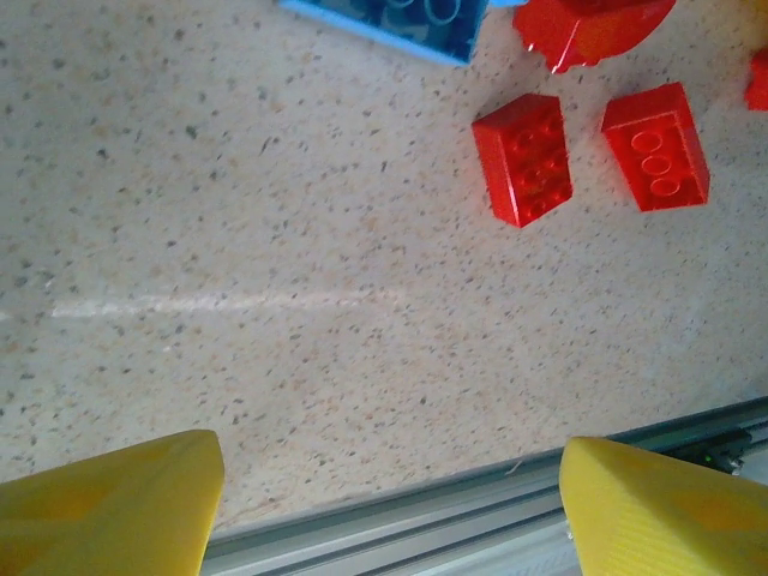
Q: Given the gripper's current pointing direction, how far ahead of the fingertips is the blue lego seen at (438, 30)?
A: ~11.0 cm.
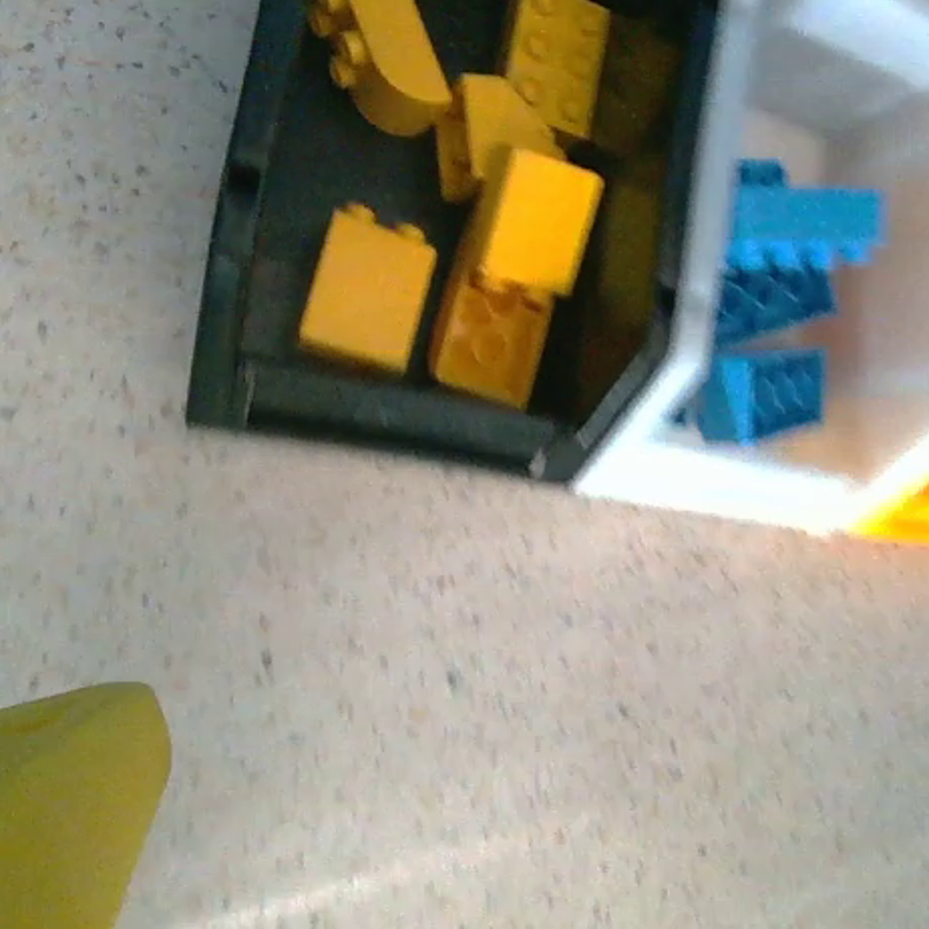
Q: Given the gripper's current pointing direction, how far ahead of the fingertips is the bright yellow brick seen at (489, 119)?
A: ~19.5 cm.
